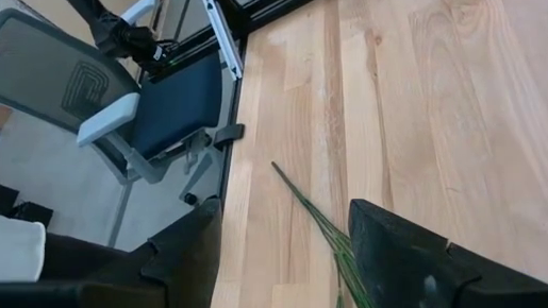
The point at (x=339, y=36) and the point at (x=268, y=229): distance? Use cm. 30.0 centimeters
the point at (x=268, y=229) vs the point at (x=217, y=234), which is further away the point at (x=268, y=229)
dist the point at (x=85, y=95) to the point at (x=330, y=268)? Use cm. 126.2 centimeters
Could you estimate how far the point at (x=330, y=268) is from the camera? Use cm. 36.1 centimeters
